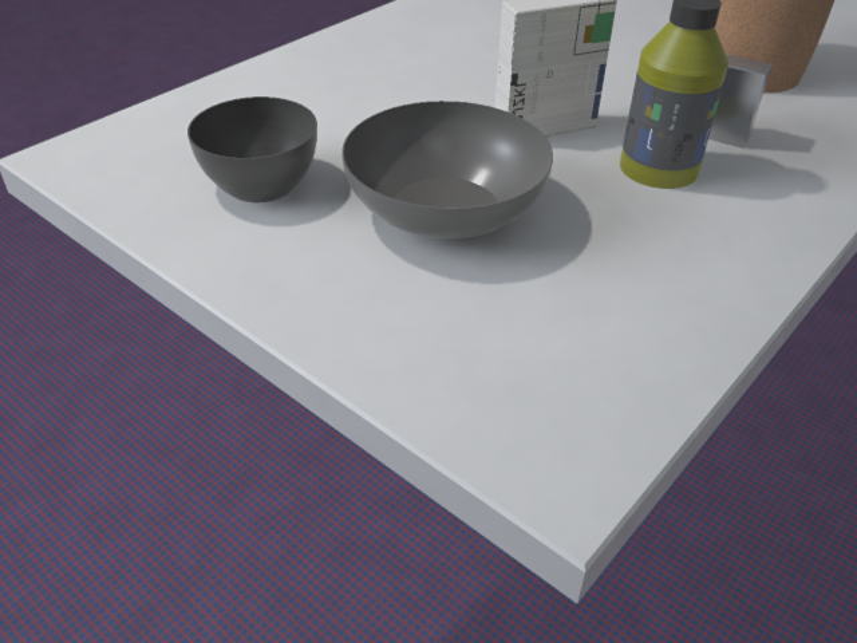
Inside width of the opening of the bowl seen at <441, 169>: 5.3 inches
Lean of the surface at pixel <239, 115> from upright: 10°
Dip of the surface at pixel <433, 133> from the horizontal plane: 58°
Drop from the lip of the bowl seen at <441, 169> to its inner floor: 1.7 inches
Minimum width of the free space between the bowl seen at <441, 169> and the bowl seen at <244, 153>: 0.9 inches
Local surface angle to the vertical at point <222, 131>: 18°
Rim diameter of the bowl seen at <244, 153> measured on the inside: 3.3 inches
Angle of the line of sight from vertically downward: 48°
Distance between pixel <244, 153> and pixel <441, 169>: 5.7 inches
